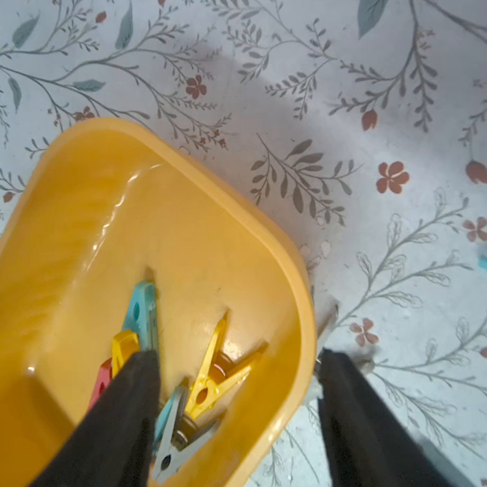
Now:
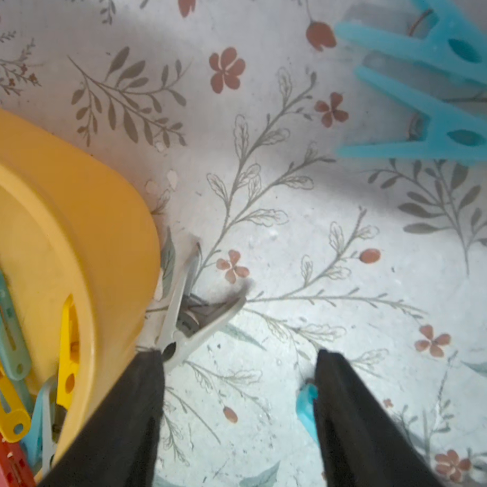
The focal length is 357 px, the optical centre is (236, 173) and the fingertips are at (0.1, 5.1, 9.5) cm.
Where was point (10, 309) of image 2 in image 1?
[155, 319]
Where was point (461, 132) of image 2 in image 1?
out of view
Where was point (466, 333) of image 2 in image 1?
out of view
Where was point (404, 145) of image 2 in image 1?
out of view
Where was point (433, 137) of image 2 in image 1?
out of view
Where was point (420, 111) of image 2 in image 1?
out of view
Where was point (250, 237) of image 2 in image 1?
[385, 311]
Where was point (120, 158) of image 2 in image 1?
[283, 221]
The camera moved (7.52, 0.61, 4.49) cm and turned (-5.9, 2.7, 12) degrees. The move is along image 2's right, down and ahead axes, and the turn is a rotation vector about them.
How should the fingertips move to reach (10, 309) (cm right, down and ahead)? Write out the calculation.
Match in image 1: (155, 319)
Lens distortion: small
Without the rotation = (155, 319) rotated by (5.9, -2.7, -12) degrees = (168, 294)
Disparity in x = 168 - 10 = 158 px
Pixels from centre = 168 - 236 = -68 px
Depth = (focal length × move right - pixels from centre × move ahead) / disparity = (357 × 7.52 - (-68) × 4.49) / 158 = (2684.64 - (-305.32)) / 158 = 2989.96 / 158 = 18.9 cm
Right of the camera ≈ -12.0 cm
Down from the camera ≈ 6.7 cm
Offset = (right, down, depth) - fingertips = (-12.0, 6.7, 18.9) - (0.1, 5.1, 9.5) = (-12.1, 1.6, 9.4) cm
Is that point where the fingertips would close? no
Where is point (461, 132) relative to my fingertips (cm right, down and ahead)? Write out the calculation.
Match in image 1: out of view, so can't triangulate
Estimated depth ≈ 12.1 cm
Right of the camera = (x - centre x) × depth / focal length = (461 - 236) × 12.1 / 357 = 7.6 cm
Down from the camera = (y - centre y) × depth / focal length = (132 - 173) × 12.1 / 357 = -1.4 cm
Offset = (right, down, depth) - fingertips = (7.6, -1.4, 12.1) - (0.1, 5.1, 9.5) = (7.5, -6.5, 2.6) cm
Is that point where the fingertips would close? no
